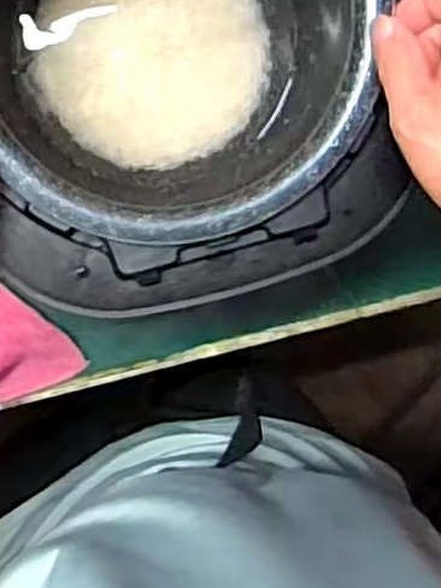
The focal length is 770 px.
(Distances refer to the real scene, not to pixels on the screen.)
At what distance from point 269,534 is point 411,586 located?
77mm

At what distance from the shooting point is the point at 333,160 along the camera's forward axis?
40.6 centimetres

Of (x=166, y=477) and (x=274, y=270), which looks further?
(x=166, y=477)

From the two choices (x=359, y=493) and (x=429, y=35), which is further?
(x=359, y=493)

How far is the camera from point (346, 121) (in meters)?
0.40

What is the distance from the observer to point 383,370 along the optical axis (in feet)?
5.01

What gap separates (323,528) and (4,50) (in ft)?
1.08

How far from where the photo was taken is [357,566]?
1.157 ft

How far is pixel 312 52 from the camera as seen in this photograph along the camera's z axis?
48.0 cm

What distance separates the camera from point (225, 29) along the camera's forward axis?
1.618 ft

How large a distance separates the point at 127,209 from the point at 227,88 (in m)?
0.15

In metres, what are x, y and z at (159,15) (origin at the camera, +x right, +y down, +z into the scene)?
(-0.039, -0.182, 0.483)

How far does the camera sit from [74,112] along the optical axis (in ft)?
1.59

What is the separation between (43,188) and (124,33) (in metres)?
0.15

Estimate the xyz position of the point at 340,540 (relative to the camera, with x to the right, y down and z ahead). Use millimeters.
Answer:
(54, 113, 379)

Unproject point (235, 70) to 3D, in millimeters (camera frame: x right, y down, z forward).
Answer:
(10, -147, 497)

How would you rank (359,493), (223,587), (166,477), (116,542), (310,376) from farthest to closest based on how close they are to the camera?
(310,376)
(166,477)
(359,493)
(116,542)
(223,587)

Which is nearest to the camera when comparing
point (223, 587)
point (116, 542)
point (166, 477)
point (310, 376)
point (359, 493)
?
point (223, 587)

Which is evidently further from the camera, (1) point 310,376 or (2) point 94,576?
(1) point 310,376

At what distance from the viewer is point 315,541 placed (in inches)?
14.95

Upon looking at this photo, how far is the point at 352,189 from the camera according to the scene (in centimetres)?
42.8

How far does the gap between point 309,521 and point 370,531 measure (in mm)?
31

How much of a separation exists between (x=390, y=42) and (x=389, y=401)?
121.7 centimetres
